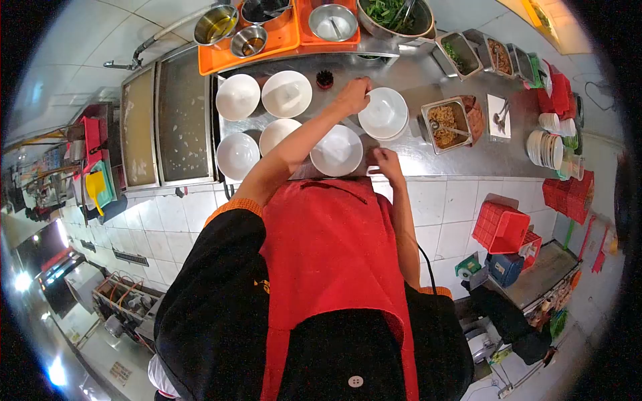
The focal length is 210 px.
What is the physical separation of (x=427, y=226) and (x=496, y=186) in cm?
91.5

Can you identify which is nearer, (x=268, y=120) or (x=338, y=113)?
(x=338, y=113)

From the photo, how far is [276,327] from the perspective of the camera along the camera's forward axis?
16.9 cm

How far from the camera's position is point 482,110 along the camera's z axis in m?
0.568

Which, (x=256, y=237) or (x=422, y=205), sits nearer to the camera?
(x=256, y=237)

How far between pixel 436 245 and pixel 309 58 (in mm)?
1886

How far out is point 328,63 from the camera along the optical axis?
0.585 m

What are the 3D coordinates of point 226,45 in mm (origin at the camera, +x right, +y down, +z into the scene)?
(-298, -514, 484)

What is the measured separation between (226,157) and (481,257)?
2.571 meters

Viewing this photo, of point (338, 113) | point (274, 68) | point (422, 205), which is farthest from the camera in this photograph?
point (422, 205)

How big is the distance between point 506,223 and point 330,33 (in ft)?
7.515

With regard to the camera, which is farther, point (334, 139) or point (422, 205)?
point (422, 205)

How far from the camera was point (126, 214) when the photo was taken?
1.714 m

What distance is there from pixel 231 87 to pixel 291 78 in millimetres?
210

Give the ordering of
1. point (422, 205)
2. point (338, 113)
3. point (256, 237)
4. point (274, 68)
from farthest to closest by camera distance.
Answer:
point (422, 205), point (274, 68), point (338, 113), point (256, 237)

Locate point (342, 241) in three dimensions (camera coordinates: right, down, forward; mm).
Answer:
(38, 58, 301)

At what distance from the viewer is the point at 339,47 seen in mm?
490

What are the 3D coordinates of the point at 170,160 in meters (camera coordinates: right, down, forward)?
(-0.615, -0.174, 0.695)

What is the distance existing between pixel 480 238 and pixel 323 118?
2119mm

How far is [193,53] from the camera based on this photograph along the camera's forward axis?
580mm

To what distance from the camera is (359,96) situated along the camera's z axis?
1.489 feet

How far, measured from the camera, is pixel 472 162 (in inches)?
25.42

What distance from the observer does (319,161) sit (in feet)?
2.117
